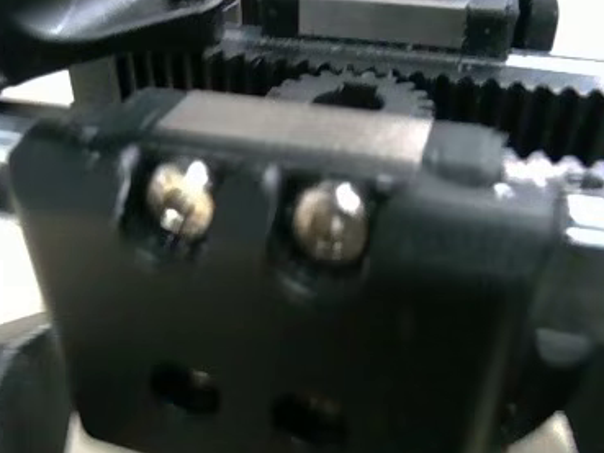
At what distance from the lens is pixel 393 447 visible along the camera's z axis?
0.171 ft

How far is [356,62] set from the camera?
0.224 feet

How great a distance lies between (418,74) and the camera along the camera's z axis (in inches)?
2.64

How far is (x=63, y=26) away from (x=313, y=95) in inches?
0.96

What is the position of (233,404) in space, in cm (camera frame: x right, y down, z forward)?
(-0.6, 1.5, 5.4)

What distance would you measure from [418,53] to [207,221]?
0.109ft

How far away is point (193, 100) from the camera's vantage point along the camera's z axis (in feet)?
0.18

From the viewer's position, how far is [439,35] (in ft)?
0.23

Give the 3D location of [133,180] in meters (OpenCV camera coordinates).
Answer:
(-0.013, -0.004, 0.050)

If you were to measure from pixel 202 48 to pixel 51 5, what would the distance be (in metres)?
0.02

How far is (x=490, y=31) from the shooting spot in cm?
6.8

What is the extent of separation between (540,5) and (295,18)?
0.088 ft

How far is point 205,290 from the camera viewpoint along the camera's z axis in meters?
0.05

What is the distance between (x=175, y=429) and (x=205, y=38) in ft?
0.13

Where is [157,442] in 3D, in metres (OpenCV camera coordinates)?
(-0.014, 0.020, 0.058)

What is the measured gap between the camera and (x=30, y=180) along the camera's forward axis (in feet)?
0.17

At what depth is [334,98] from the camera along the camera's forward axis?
6.4cm
